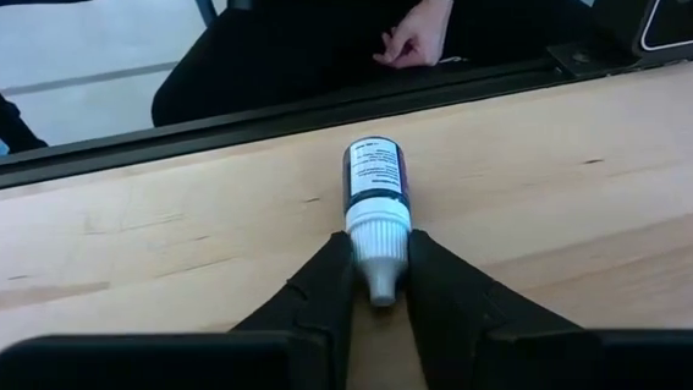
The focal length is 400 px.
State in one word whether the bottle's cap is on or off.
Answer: On
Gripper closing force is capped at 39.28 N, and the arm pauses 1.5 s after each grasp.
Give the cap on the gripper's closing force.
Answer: 39.28 N
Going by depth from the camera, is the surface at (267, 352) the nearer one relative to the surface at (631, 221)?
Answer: Yes
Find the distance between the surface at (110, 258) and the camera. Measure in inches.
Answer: 4.7 inches
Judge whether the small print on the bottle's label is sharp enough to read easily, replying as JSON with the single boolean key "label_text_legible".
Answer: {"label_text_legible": false}
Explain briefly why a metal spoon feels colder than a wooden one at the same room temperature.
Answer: Metal conducts heat away from your skin faster than wood does.
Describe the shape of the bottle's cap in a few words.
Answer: ridged, tapering to a narrow tip
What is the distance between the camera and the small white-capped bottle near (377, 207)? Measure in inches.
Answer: 4.1 inches
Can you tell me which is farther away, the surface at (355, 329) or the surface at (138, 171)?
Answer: The surface at (138, 171)
